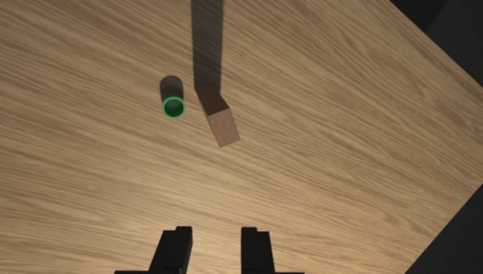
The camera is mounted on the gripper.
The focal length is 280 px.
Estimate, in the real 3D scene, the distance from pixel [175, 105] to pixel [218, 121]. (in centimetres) 14.1 cm.
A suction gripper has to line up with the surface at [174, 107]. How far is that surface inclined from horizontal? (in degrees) 0 degrees.
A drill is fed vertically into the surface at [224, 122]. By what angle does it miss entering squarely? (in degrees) 0 degrees.
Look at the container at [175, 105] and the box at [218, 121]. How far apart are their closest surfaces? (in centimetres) 2.3 cm.
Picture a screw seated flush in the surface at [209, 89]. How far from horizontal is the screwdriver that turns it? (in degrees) 0 degrees.
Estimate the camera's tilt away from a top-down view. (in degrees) 29 degrees.
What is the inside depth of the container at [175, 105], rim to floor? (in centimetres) 1.9 cm.
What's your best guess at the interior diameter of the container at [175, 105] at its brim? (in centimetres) 3.1 cm.
